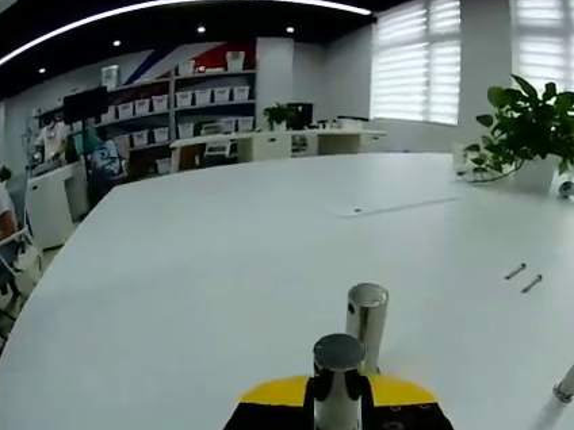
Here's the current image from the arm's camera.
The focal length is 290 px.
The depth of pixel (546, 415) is 0.082 m.
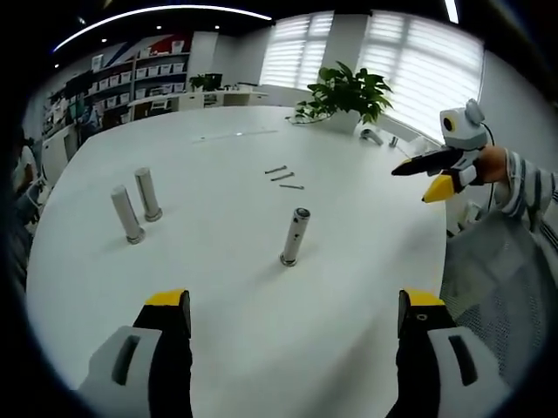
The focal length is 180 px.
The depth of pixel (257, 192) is 0.273 m.
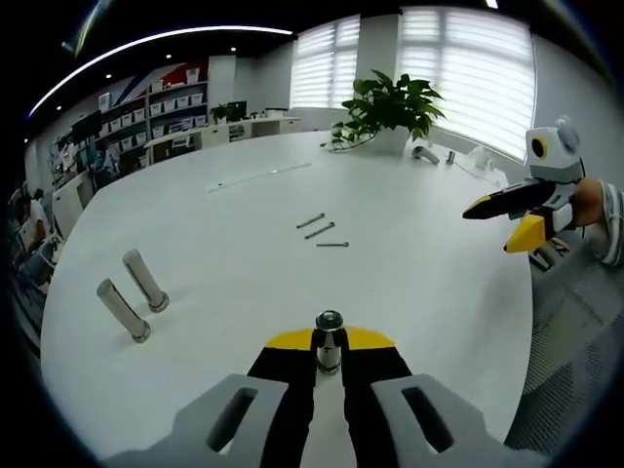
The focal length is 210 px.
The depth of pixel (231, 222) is 0.282 m.
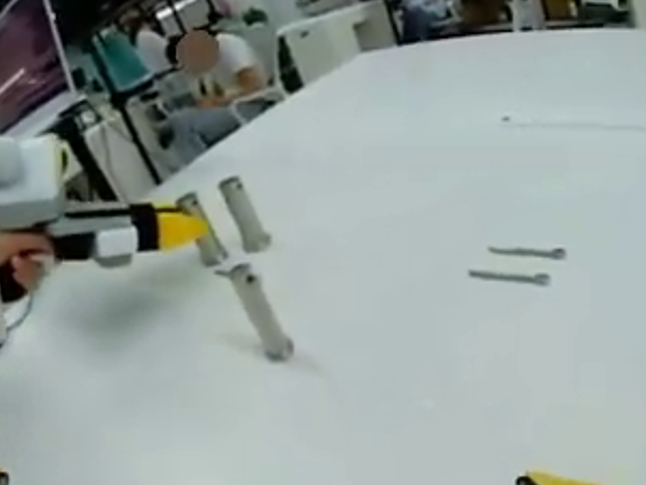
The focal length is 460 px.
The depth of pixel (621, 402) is 0.166 m.
